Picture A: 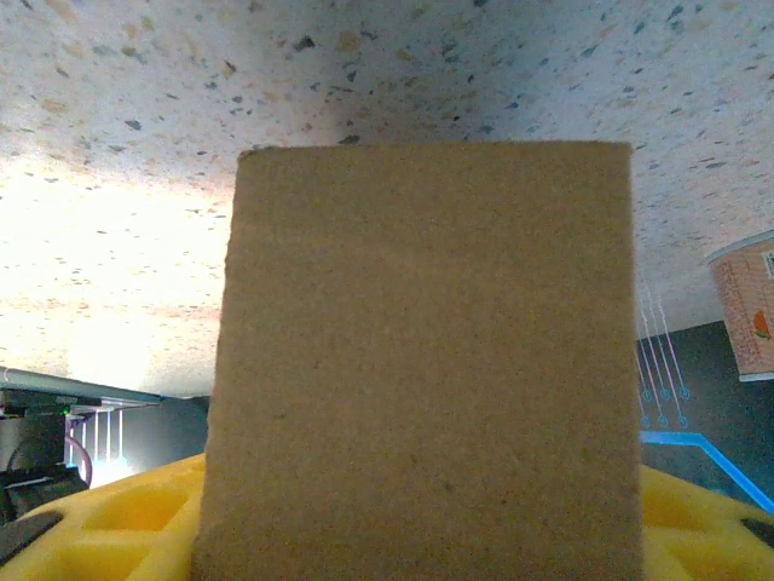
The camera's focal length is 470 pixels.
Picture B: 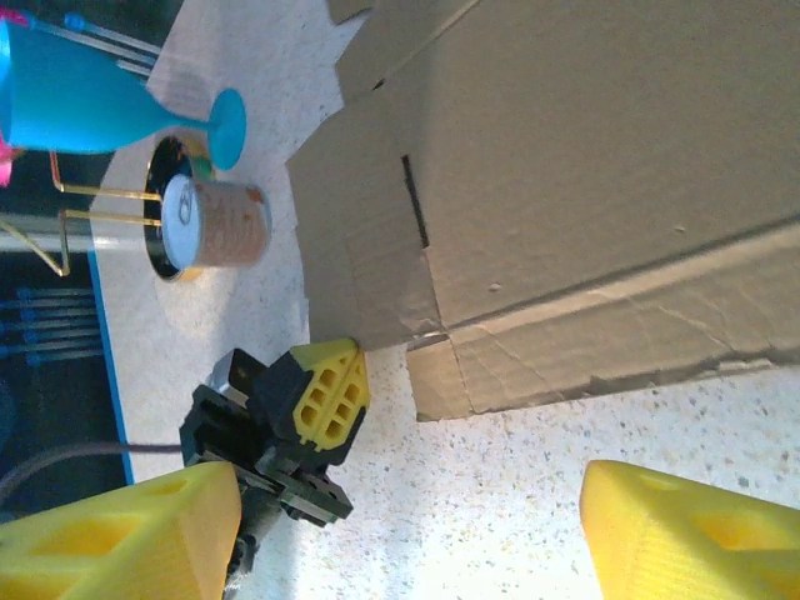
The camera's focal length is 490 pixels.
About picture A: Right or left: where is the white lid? right
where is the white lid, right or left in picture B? left
